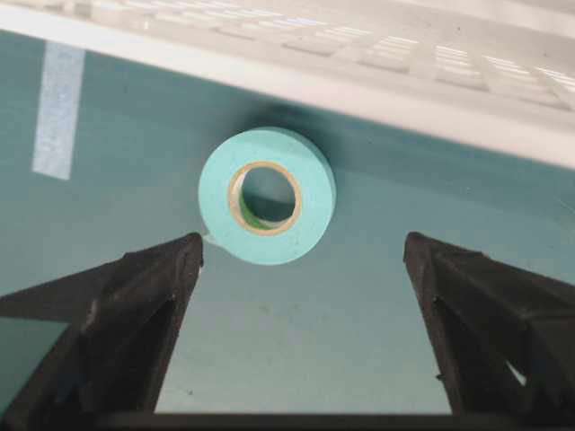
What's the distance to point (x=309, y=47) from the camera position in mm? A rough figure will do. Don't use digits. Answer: one hundred twenty-five millimetres
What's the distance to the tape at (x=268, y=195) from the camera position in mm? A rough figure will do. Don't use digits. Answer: two hundred thirty-seven millimetres
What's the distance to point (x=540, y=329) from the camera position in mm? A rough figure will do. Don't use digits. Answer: eighty-four millimetres
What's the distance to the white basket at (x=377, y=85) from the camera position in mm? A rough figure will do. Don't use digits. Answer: ninety-six millimetres
